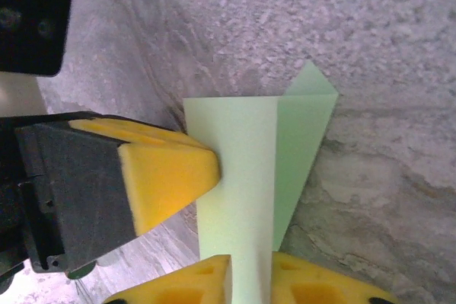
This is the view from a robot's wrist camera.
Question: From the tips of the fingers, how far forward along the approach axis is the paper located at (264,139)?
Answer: About 1.0 inches along the axis.

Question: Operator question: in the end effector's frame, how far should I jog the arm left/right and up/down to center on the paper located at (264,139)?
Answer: Go 0.2 inches to the right and 1.3 inches up.

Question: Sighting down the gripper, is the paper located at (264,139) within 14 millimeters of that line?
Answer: Nope.

